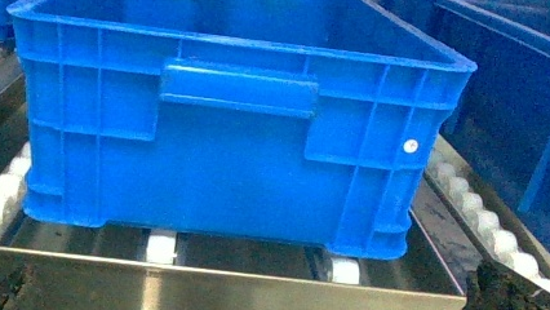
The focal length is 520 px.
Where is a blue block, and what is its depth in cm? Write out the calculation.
Pixel: (191, 110)
Opposite edges: (27, 81), (438, 126)
Span in pixels = √((438 − 27)² + (126 − 81)²) = 413 px
Real span ≈ 29.1 cm
Depth = focal length × real span ÷ span in pixels = 520 × 29.1 ÷ 413 = 36.6 cm
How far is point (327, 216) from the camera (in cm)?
40.1
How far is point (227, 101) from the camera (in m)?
0.335
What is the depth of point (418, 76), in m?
0.348
